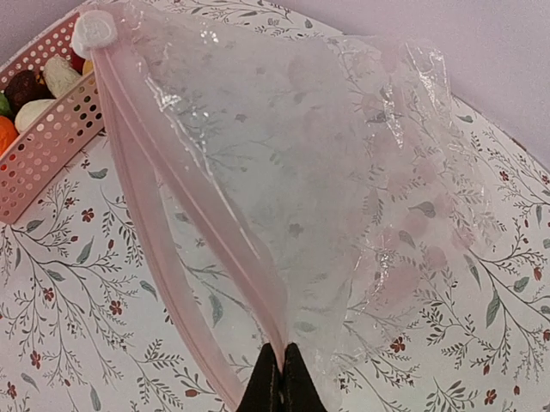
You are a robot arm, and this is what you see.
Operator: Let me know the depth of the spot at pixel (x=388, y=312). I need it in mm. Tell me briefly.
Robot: Maybe 230 millimetres.
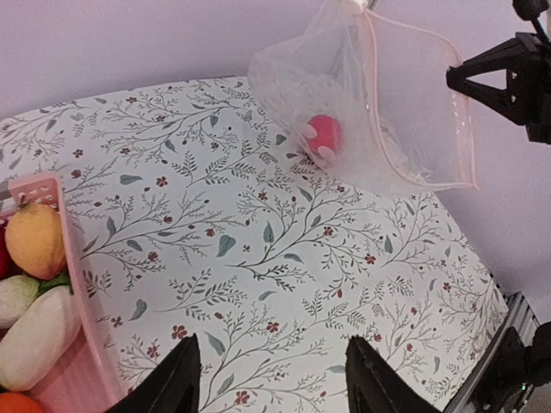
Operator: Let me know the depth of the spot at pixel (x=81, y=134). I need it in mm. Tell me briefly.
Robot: Maybe 383 millimetres.
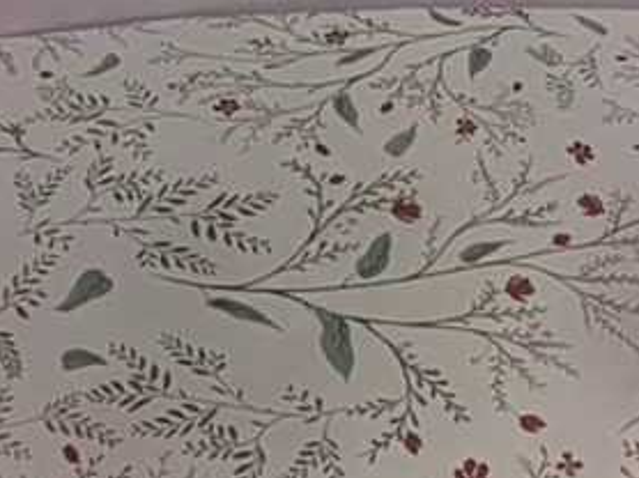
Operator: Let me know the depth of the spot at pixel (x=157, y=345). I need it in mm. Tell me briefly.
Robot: Maybe 372 millimetres.
